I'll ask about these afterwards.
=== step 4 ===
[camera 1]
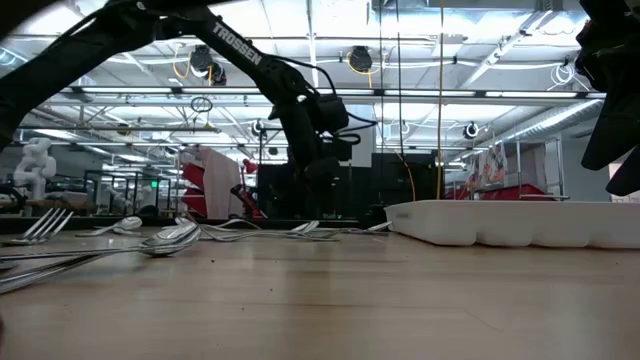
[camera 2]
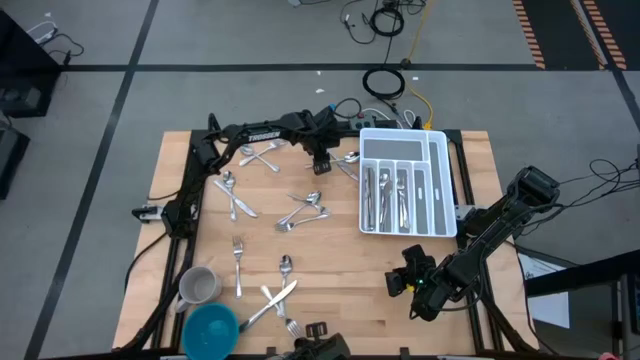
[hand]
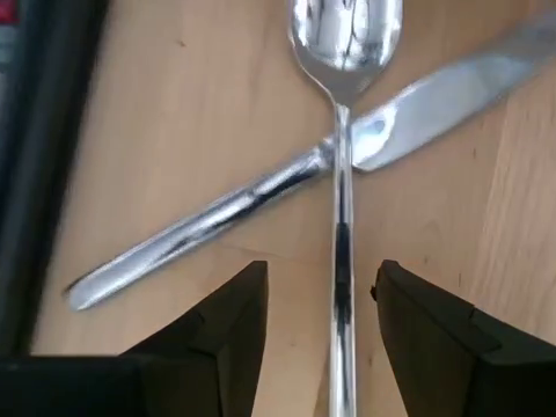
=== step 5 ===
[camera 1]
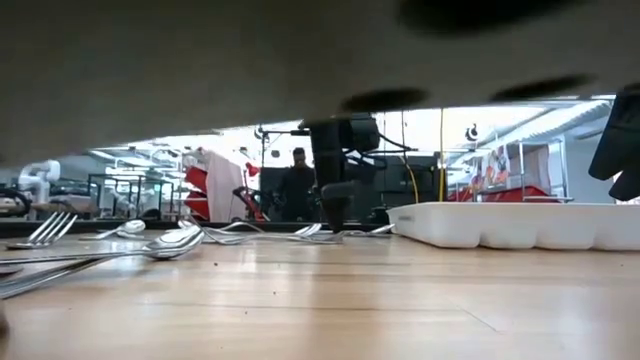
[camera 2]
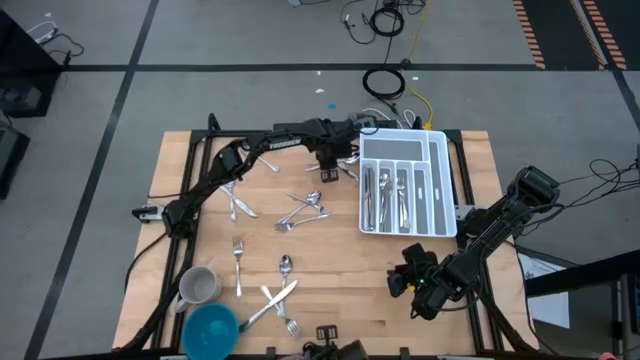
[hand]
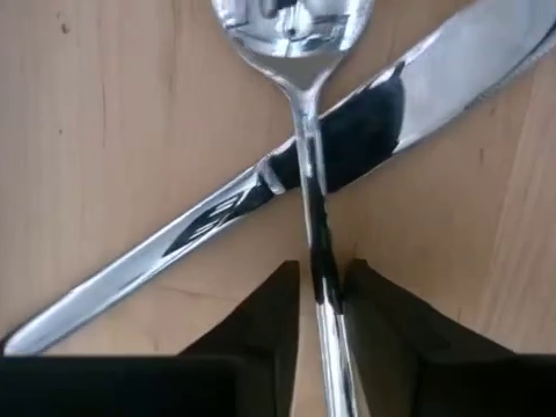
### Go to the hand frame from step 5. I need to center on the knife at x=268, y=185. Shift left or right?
The lateral correction needed for the knife at x=268, y=185 is to the left.

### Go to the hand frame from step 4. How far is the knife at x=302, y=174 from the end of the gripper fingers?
The Euclidean distance from the gripper fingertips to the knife at x=302, y=174 is 0.047 m.

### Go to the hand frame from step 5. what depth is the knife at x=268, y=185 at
Measured from the camera, the knife at x=268, y=185 is 0.099 m away.

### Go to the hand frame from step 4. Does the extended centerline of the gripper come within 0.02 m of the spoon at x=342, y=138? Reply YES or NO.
NO

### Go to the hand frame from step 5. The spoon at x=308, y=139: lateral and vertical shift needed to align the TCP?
Lining up the fingers on the spoon at x=308, y=139 means moving them 0.006 m to the left and 0.041 m up.

